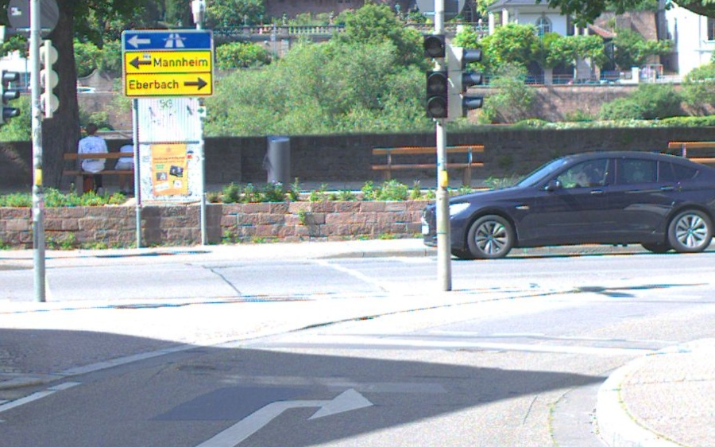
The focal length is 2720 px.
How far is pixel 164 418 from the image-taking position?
60.2 feet

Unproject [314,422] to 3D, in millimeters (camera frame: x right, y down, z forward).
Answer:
(-286, 1321, 18166)

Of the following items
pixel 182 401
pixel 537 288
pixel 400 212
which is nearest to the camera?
pixel 182 401

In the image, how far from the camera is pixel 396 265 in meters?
36.9

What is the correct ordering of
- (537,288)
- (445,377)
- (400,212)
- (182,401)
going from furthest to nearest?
1. (400,212)
2. (537,288)
3. (445,377)
4. (182,401)

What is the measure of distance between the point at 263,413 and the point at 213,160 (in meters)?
27.4

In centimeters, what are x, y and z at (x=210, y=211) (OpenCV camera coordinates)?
(-245, -20, 4554)

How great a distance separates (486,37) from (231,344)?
9.04 metres

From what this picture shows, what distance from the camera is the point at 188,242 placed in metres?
44.2

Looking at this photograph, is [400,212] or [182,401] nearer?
[182,401]

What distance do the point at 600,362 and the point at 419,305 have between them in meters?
6.46

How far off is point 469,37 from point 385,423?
1484 cm

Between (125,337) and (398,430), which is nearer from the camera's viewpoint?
(398,430)

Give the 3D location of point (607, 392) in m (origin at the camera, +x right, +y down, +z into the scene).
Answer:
(1.87, 1.26, 20.34)

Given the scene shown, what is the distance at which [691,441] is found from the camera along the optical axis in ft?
50.2

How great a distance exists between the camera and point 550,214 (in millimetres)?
40361

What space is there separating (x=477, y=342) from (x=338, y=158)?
99.3ft

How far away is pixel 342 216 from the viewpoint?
45873 mm

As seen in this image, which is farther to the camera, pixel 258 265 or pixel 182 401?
pixel 258 265

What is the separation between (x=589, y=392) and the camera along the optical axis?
20274 millimetres

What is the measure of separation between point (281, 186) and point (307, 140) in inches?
50.6

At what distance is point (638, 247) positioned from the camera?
3947 centimetres

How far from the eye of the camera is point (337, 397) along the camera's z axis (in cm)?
1982
